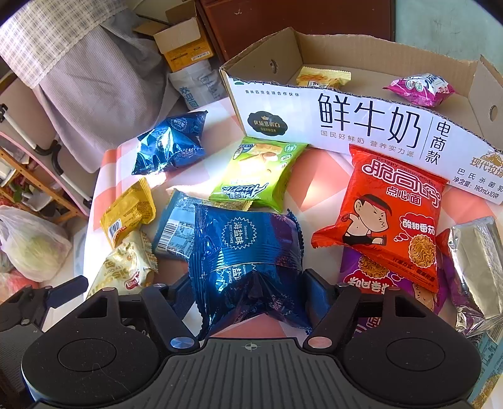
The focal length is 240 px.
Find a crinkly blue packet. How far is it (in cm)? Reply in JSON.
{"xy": [245, 263], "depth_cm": 10.5}
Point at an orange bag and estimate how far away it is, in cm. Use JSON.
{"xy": [390, 209], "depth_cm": 13.5}
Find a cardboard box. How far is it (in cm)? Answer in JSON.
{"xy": [264, 86], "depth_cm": 17.1}
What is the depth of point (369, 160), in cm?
15.8
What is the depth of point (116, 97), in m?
0.474
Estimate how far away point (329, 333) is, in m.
0.061
